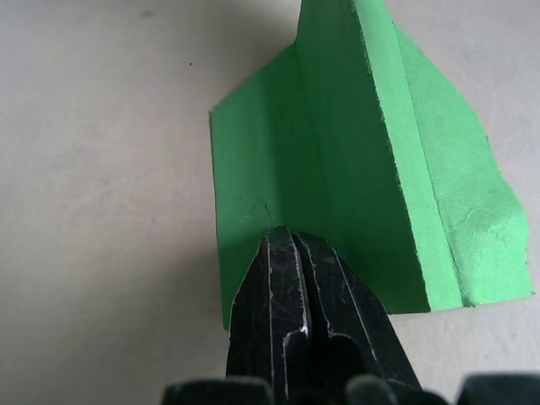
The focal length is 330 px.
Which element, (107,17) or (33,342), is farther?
(107,17)

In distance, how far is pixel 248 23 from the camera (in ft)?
0.484

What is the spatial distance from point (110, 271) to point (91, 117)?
5.7 cm

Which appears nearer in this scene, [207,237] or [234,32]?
[207,237]

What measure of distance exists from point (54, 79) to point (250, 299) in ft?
0.375

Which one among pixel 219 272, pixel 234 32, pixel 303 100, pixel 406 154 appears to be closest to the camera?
pixel 406 154

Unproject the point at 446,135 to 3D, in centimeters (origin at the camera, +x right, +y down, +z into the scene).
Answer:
(6.5, -2.4, 12.1)

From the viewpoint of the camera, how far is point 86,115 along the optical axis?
0.386ft

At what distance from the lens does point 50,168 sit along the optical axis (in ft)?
0.353

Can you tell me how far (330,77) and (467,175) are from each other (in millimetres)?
57

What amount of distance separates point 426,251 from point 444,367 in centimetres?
5.3

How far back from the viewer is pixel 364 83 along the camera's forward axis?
0.087 m

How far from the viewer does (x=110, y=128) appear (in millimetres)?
117

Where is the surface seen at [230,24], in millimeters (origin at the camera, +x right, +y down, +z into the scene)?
(-18, -79, 146)

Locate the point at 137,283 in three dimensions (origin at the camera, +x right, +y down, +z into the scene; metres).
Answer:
(-0.039, 0.025, 0.097)

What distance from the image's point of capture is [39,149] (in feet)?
0.359

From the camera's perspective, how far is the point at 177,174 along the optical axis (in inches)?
4.46

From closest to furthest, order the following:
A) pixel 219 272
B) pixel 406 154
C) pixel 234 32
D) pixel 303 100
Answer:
pixel 406 154 < pixel 219 272 < pixel 303 100 < pixel 234 32

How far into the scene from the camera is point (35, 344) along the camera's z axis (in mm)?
87

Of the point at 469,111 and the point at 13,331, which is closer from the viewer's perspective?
the point at 13,331

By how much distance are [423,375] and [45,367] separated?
4.23 inches

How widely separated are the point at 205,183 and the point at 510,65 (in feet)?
0.547

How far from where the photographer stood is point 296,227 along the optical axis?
106mm
